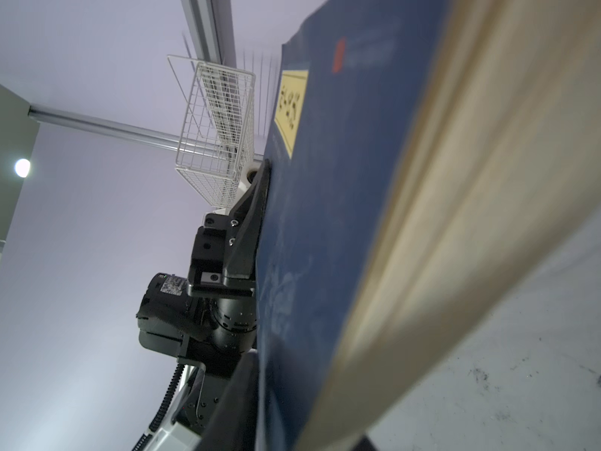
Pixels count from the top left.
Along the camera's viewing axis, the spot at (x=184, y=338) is 25 centimeters out.
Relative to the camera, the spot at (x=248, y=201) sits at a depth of 20 centimeters.
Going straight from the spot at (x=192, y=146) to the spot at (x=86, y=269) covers 42 centimeters.
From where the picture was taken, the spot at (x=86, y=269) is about 64 centimeters away.
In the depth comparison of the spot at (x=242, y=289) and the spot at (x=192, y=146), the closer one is the spot at (x=242, y=289).
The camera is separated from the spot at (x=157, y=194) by 68 centimeters.
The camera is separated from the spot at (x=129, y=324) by 65 centimeters.
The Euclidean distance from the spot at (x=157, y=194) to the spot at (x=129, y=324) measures 33 centimeters.
